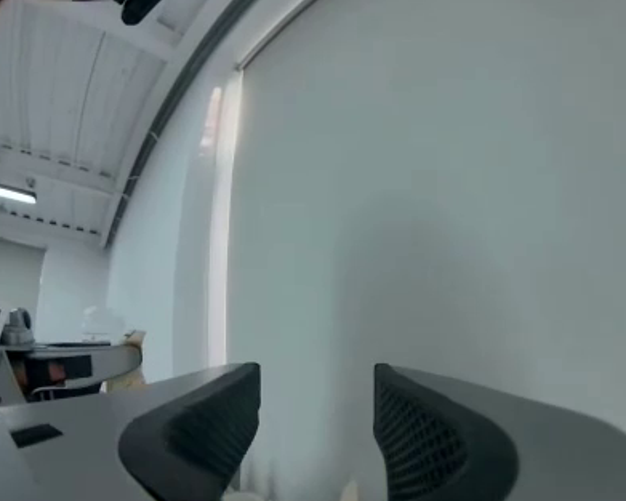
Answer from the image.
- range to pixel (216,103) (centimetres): 102.5
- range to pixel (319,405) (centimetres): 46.9
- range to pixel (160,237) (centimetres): 90.9
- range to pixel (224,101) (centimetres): 106.7
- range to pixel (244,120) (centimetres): 100.8
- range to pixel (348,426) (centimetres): 41.7
